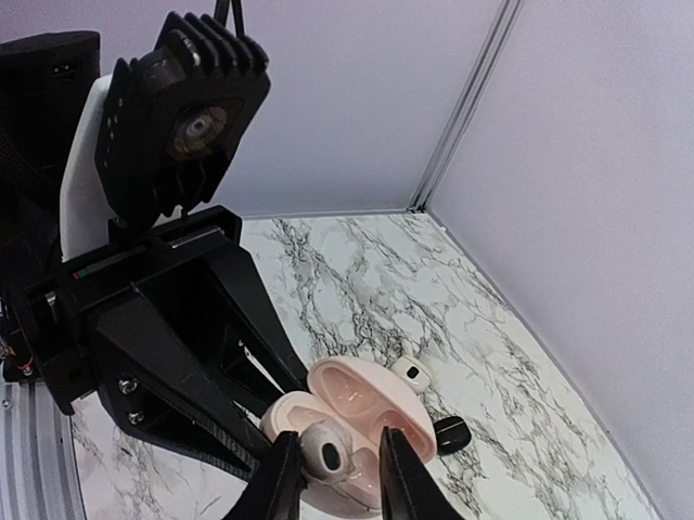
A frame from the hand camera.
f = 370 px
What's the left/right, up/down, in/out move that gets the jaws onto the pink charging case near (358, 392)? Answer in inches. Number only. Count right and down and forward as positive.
(+0.2, -0.1, +0.7)
